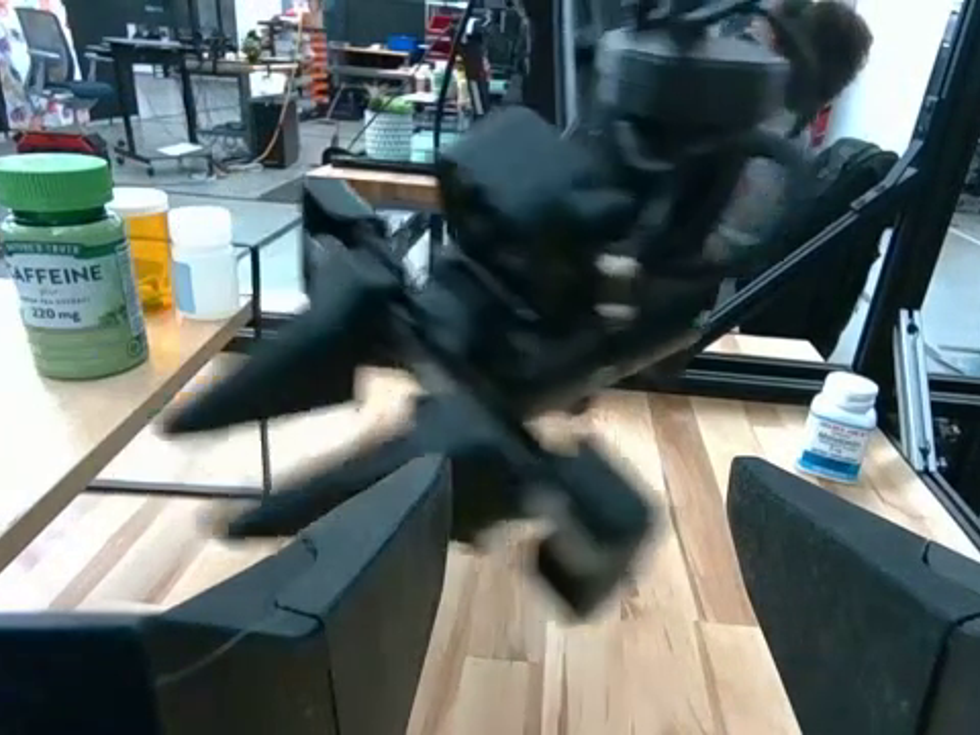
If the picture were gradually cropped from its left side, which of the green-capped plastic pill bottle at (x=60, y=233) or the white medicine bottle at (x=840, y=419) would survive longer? the white medicine bottle
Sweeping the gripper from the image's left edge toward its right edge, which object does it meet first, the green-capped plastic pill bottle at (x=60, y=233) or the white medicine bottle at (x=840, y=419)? the green-capped plastic pill bottle
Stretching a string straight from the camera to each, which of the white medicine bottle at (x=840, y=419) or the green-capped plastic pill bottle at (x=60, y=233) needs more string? the white medicine bottle
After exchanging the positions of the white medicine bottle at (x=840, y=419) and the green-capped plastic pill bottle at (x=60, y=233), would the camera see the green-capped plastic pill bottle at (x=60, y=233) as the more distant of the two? yes
